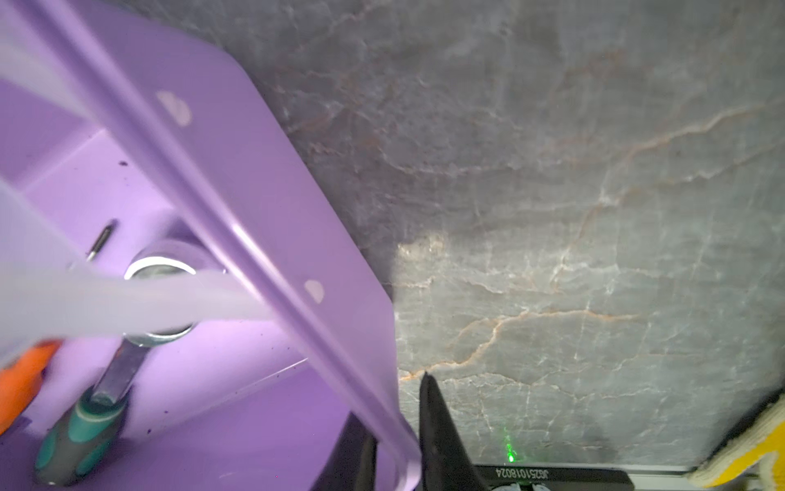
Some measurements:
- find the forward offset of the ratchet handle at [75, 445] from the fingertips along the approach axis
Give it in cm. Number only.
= 2.9
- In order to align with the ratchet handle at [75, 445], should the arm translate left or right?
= left
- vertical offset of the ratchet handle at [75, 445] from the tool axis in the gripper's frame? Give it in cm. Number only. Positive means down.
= 8.4
